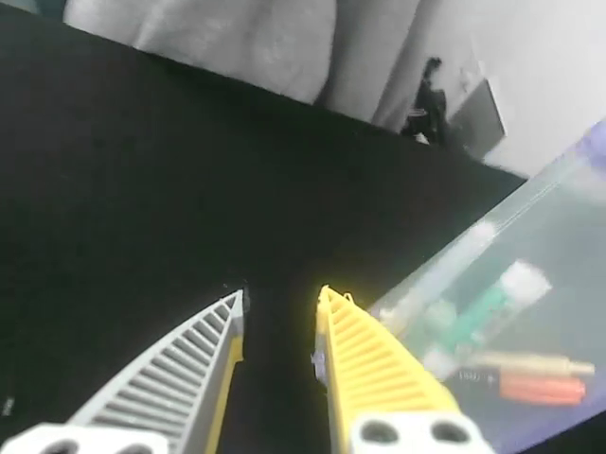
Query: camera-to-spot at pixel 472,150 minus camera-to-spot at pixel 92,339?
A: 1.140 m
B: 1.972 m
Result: A
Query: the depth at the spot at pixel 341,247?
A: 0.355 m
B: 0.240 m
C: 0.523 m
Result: A
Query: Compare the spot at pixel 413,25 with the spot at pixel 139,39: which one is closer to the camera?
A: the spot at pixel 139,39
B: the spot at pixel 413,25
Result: A
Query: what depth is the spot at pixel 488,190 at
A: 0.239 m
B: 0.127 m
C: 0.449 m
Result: C
